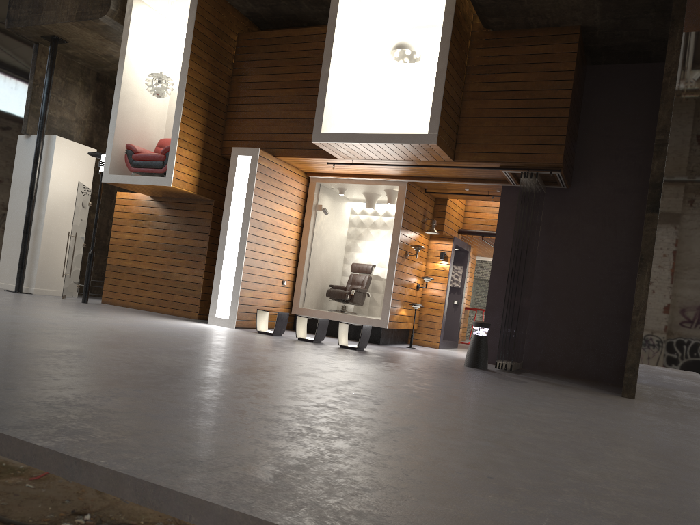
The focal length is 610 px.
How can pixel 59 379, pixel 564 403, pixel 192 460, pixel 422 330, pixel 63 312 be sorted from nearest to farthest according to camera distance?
1. pixel 192 460
2. pixel 59 379
3. pixel 564 403
4. pixel 63 312
5. pixel 422 330

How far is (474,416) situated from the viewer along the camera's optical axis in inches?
179

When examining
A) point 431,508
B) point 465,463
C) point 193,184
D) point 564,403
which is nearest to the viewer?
point 431,508

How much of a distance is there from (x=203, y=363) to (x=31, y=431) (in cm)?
285

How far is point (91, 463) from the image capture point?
228cm

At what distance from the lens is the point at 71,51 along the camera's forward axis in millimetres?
12587

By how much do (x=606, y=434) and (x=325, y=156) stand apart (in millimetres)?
7021

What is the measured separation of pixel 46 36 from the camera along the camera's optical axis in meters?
11.9

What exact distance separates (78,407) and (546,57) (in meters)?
8.16

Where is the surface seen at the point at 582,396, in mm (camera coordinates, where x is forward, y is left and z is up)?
(7038, -2698, -1202)

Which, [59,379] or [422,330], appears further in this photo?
[422,330]

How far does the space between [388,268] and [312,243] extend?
176cm

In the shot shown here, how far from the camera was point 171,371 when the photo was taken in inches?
186

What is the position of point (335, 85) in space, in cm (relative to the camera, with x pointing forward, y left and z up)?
(949, 22, 325)

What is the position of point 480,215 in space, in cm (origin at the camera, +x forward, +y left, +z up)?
(1350, -292, 172)

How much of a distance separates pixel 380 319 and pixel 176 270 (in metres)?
3.95

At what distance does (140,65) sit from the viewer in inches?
437

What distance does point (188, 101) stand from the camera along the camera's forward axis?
1024 centimetres

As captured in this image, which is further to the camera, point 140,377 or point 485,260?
point 485,260

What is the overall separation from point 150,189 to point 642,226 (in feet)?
27.3

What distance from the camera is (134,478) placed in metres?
2.19

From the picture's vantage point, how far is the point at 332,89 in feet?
30.8

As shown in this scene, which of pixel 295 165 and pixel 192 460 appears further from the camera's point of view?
pixel 295 165
